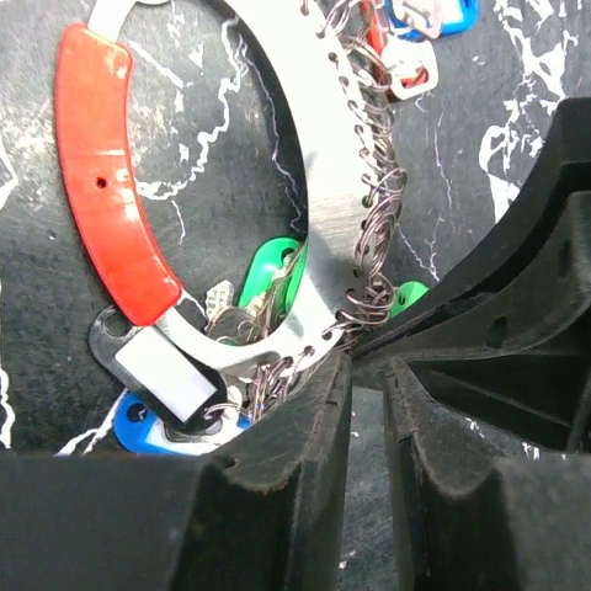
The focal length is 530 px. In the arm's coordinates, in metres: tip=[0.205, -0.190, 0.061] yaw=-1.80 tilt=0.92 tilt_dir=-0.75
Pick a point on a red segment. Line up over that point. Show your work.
Red segment: at (94, 67)
Where the gripper would land: (302, 341)
Gap right in the image ≈ -0.060 m
Gap up in the image ≈ 0.081 m
Image right, in the arm's axes = (cos(yaw), sin(yaw)) = (cos(-1.80), sin(-1.80)) = (-0.227, -0.974)
Image up, in the arm's axes = (-sin(yaw), cos(yaw)) = (0.974, -0.227)
Move = gap right * image right + gap up * image up = -0.060 * (-0.227, -0.974) + 0.081 * (0.974, -0.227) = (0.093, 0.040) m
Goal = tip + move = (0.205, -0.190) + (0.093, 0.040) = (0.298, -0.150) m
Distance to move = sqrt(0.093^2 + 0.040^2) = 0.101 m
Lined up already (within 0.02 m)? 0.101 >= 0.02, so no
